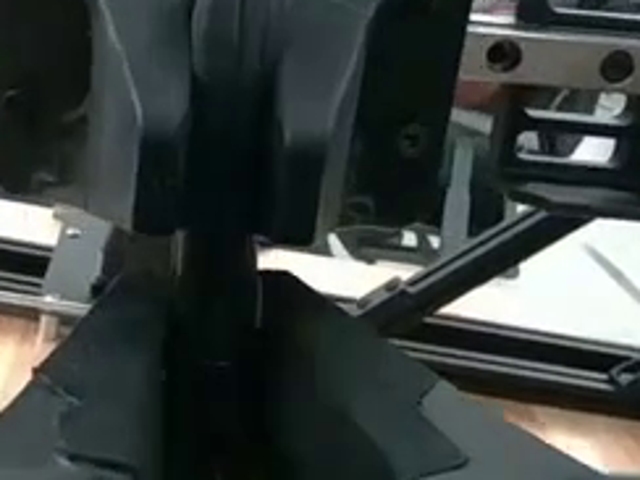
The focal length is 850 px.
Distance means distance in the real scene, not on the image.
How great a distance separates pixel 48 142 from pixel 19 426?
0.271 ft

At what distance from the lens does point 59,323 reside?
53.1 cm

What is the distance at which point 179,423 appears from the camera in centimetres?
9.5

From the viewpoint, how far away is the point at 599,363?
2.119 feet

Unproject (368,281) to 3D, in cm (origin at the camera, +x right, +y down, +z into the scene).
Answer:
(3.2, 3.0, 64.8)

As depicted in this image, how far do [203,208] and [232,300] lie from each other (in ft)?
0.035

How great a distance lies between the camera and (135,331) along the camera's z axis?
0.275 feet

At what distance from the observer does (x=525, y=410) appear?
0.599m

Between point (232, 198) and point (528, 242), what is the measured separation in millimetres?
484

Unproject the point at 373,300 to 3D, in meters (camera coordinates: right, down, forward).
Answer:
(0.032, 0.038, 0.579)

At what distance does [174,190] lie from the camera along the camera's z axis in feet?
0.302

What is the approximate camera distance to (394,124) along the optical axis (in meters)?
0.145

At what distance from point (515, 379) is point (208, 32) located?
537 millimetres

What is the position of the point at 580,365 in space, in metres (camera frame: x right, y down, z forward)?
(0.175, 0.085, 0.643)

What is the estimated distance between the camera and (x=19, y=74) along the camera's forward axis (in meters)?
0.133

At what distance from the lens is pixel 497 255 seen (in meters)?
0.562
